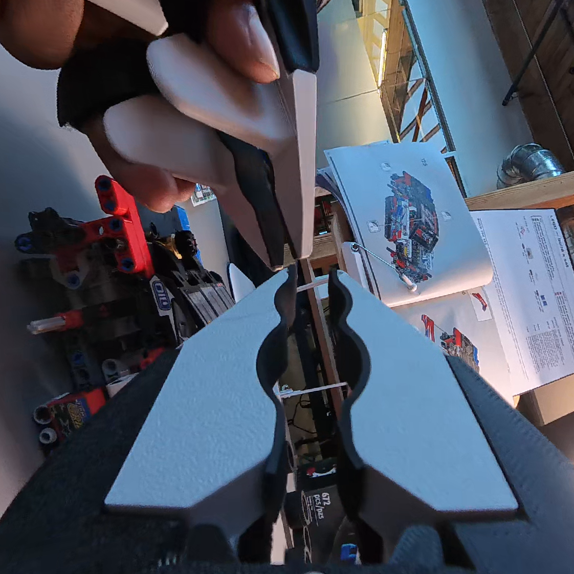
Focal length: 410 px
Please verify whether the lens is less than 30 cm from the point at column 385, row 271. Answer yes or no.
no
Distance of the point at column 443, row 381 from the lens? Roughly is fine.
Somewhere near 8 cm.
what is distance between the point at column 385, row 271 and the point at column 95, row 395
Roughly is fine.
Around 42 cm.
